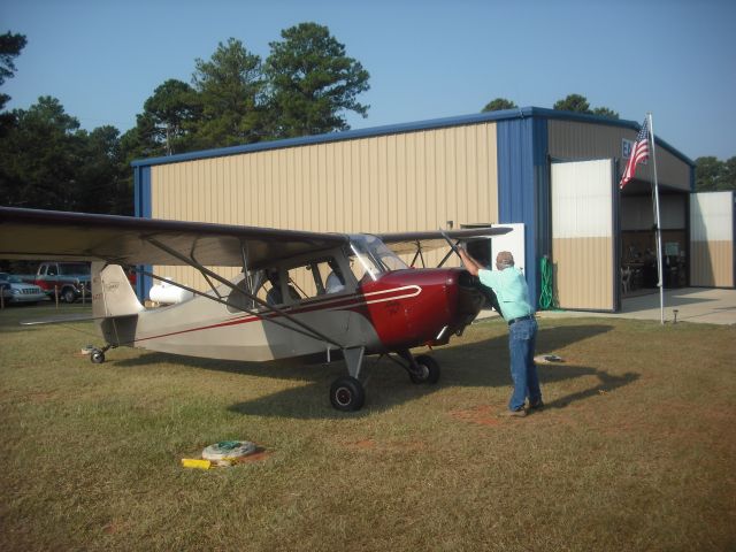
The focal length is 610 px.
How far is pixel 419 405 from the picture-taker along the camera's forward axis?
751 cm

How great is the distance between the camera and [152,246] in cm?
733

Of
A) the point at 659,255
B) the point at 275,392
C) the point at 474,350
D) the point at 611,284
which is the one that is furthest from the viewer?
the point at 611,284

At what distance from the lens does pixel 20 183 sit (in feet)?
143

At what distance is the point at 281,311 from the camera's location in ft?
26.0

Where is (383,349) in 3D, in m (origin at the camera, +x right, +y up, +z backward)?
(0.20, -0.92, -7.75)

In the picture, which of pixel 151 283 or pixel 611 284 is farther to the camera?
pixel 151 283

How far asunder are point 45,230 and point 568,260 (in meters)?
15.0

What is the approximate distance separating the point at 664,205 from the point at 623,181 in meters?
16.0

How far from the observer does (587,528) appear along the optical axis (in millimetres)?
4039

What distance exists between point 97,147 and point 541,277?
60501 mm

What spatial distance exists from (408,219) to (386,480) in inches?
583

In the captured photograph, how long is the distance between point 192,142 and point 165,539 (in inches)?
2188

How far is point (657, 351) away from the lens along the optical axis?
10.9 meters

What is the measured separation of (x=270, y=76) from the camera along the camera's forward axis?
59.6 metres

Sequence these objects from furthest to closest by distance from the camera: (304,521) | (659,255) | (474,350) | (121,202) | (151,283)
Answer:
(121,202) → (151,283) → (659,255) → (474,350) → (304,521)

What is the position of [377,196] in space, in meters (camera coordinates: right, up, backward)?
(0.32, 2.59, -19.88)

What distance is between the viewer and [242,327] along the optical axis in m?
8.85

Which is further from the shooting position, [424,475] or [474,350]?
[474,350]

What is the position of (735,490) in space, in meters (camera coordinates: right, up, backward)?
(2.77, -1.62, -4.62)

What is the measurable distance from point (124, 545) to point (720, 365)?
29.7 ft

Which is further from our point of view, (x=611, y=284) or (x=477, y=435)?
(x=611, y=284)

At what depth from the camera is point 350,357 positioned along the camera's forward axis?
7867 millimetres
